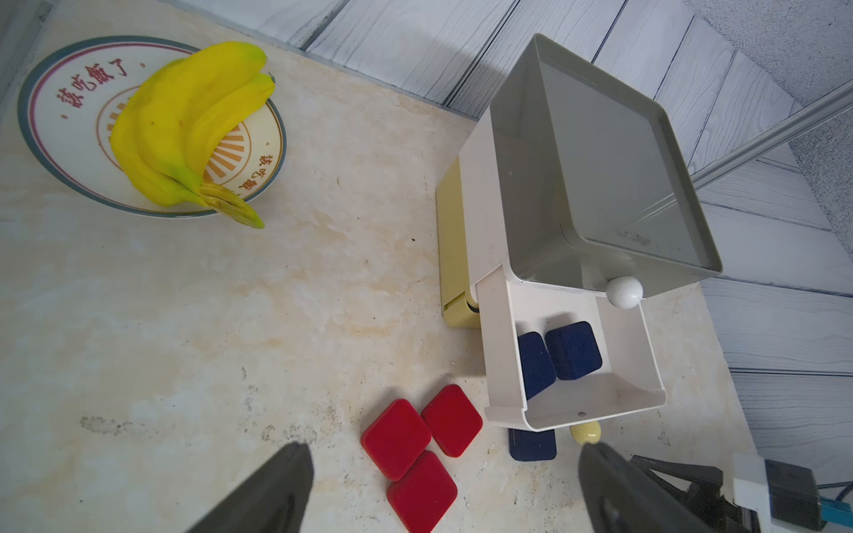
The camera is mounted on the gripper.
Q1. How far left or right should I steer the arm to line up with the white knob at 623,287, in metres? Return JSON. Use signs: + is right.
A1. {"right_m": 0.163}

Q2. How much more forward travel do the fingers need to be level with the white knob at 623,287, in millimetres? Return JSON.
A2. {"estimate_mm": 168}

